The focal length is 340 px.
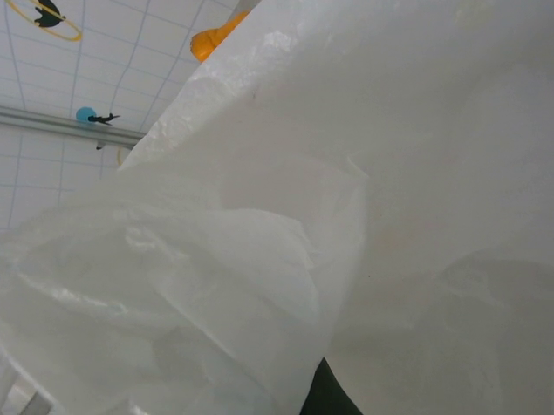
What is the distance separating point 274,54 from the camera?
7.23 inches

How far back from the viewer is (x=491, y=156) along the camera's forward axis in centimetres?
18.9

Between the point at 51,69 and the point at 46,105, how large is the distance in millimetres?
135

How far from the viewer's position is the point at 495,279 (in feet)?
0.592

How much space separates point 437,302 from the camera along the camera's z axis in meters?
0.197

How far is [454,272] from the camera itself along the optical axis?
0.196m

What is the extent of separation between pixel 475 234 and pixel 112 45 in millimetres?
634

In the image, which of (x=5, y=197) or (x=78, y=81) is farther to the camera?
(x=5, y=197)

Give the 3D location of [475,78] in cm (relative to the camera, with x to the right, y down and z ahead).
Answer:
(11.1, -7.3, 18.9)

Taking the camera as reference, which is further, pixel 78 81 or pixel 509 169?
pixel 78 81

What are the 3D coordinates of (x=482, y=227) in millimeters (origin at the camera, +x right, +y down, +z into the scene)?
(116, 11, 189)

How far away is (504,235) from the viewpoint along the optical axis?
0.181 m

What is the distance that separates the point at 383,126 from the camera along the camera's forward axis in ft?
0.689

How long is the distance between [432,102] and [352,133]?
49 mm

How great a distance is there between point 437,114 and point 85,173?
830mm

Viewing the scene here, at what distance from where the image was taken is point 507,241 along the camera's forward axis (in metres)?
0.179

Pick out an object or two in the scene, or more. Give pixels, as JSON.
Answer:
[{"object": "orange fruit", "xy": [215, 37]}]

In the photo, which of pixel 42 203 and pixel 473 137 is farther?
pixel 42 203
